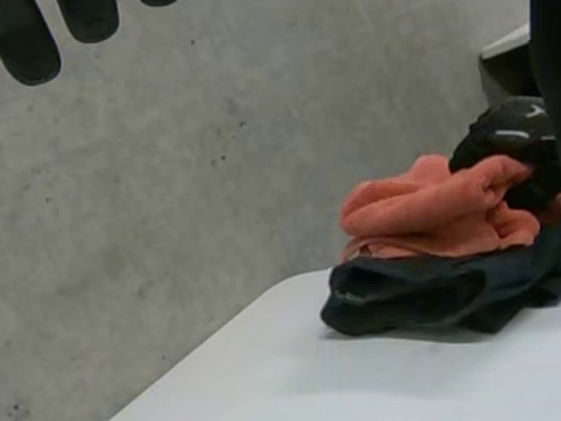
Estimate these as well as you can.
Prompt: So is the point at (322, 195) further from the camera than 200 cm, would you say?
Response: no

Prompt: Out of the point at (448, 78) and the point at (332, 56), which one is the farther away? Answer in a sentence.
Response: The point at (448, 78), it's more distant.

Prompt: Work out whether the point at (179, 106) or the point at (429, 211) is the more distant one. Answer in a sentence.
Response: The more distant is the point at (179, 106).

Prompt: ok so the point at (142, 276) and the point at (477, 80), which one is further away from the camera in this shot
Answer in a sentence.
Response: I'd go with the point at (477, 80).

Prompt: Please estimate how far the point at (429, 211) lies from the point at (322, 195). Answer in a sentence.
Response: I get 52.9 cm.

